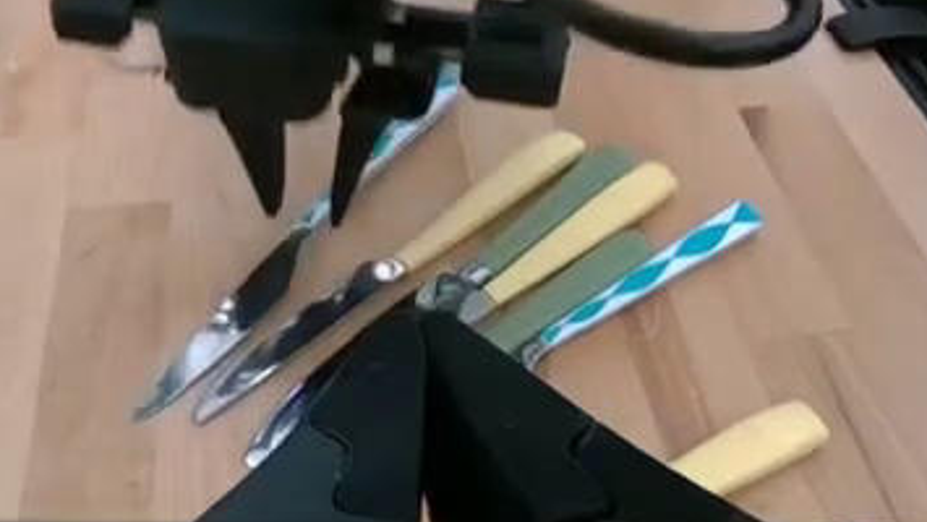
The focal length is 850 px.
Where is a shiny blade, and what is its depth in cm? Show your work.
Pixel: (374, 275)
Opposite edges: (194, 413), (393, 262)
Span in pixels = √((393 - 194)² + (413 - 262)²) = 250 px
Actual span ≈ 10.5 cm
Depth = focal length · actual span / span in pixels = 850 · 10.5 / 250 = 35.7 cm
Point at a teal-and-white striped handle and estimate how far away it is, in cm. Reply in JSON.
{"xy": [735, 223], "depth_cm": 36.4}
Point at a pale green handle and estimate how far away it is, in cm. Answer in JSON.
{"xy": [625, 251], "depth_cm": 36.0}
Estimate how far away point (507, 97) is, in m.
0.268
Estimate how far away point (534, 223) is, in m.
0.373
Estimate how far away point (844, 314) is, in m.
0.345
